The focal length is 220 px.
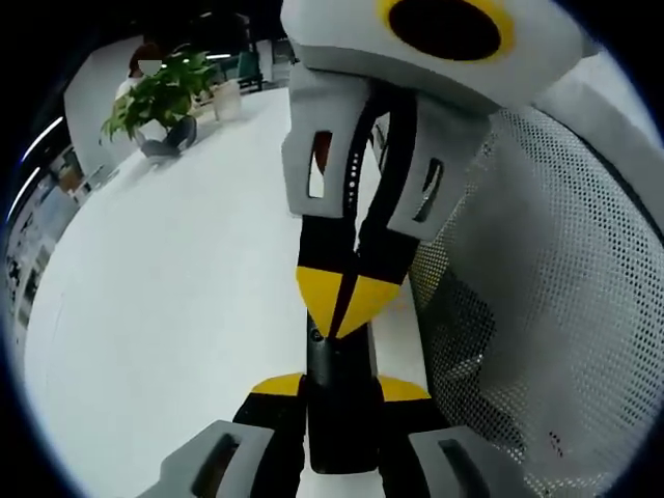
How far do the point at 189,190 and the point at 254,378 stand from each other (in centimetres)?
30.4

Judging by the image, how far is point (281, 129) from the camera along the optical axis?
16.03 inches

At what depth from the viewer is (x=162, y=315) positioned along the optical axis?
148 millimetres

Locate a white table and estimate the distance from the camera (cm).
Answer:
[176, 280], 17.2 cm

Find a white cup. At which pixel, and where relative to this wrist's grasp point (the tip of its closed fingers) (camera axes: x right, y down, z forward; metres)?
(230, 102), offset (-0.327, -0.535, 0.322)

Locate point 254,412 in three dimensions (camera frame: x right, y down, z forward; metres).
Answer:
(-0.033, 0.054, 0.064)

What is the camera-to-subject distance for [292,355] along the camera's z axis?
139 mm

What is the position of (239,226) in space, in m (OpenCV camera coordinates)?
(-0.111, -0.043, 0.214)

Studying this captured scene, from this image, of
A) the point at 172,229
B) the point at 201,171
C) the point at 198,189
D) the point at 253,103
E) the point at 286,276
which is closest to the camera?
the point at 286,276

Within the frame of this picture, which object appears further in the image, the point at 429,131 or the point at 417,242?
the point at 417,242

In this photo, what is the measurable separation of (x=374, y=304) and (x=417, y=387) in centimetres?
4.8

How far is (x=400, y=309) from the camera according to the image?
0.523 feet

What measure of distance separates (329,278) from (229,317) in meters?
0.103

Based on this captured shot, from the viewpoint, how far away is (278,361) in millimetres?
136

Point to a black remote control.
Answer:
[338,415]

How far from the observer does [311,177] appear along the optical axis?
26.6 centimetres

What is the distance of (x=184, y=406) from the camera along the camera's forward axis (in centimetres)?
10.6

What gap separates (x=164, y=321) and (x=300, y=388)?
0.152m

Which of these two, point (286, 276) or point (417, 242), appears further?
point (286, 276)

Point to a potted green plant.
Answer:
(156, 99)

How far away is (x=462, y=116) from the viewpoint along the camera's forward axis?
0.062 metres
